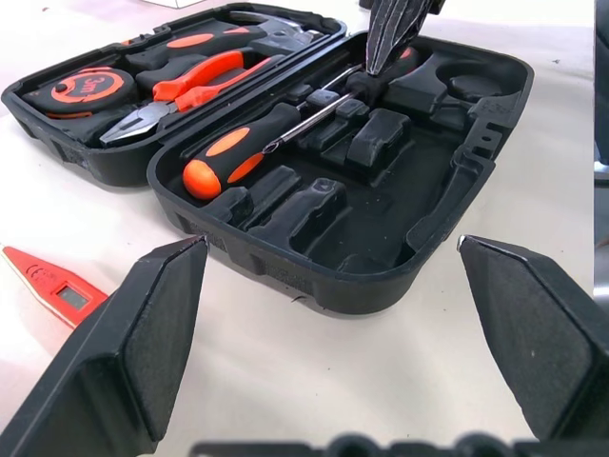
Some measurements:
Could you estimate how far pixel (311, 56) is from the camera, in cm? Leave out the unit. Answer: 27.5
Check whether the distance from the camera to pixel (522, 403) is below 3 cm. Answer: no
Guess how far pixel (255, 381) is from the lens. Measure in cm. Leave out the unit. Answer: 13.6
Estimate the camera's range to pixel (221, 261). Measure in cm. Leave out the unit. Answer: 18.0
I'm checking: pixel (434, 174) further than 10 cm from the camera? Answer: yes
